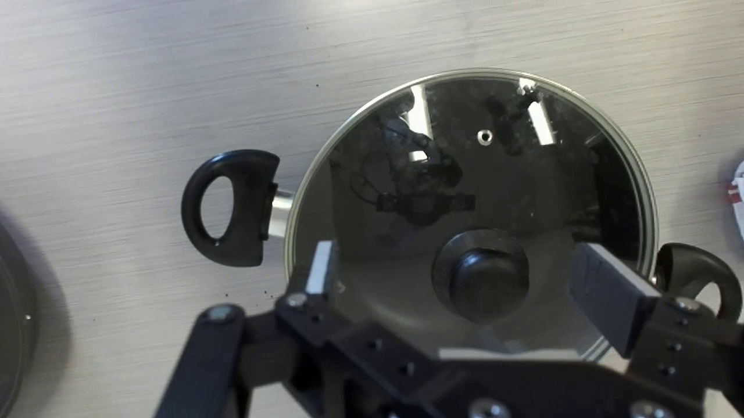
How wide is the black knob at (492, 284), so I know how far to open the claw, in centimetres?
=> To grasp the black knob at (492, 284), the gripper must open about 6.0 cm.
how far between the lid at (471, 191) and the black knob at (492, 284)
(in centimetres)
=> The black knob at (492, 284) lies at a distance from the lid at (471, 191) of about 6.3 cm.
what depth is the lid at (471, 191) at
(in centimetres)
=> The camera sees the lid at (471, 191) at a depth of 28.1 cm.
